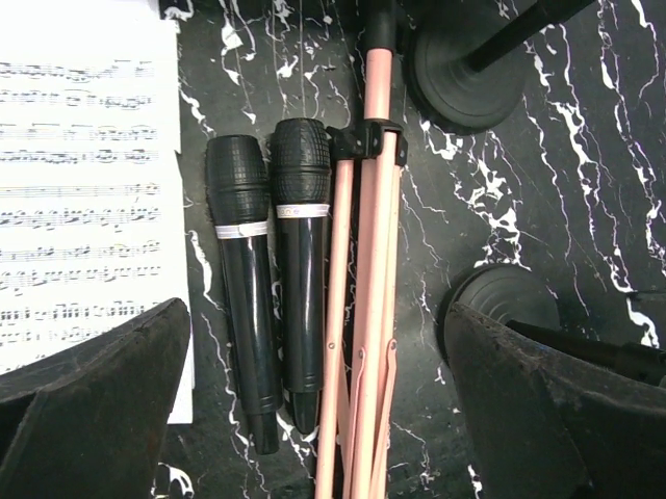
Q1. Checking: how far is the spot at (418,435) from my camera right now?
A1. Around 38.5 cm.

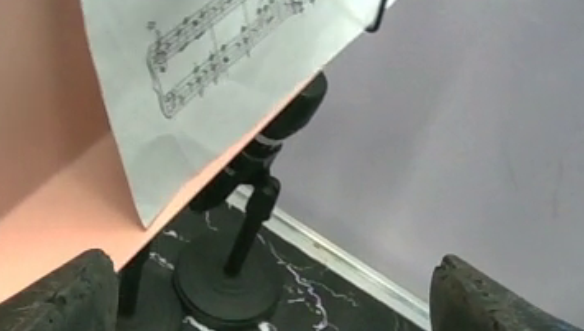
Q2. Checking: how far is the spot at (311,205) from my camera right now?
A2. Around 82.8 cm.

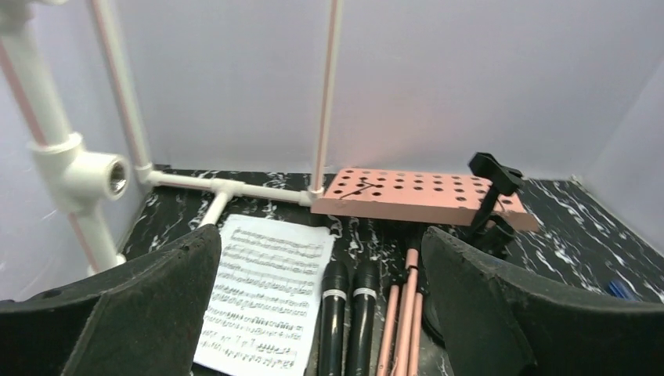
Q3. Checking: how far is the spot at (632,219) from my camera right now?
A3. Around 84.4 cm.

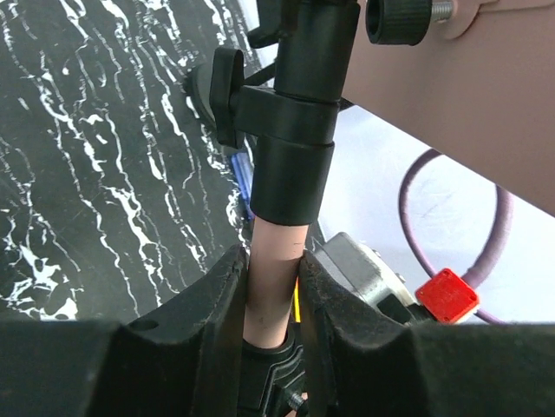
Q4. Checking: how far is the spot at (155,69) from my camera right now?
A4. Around 45.1 cm.

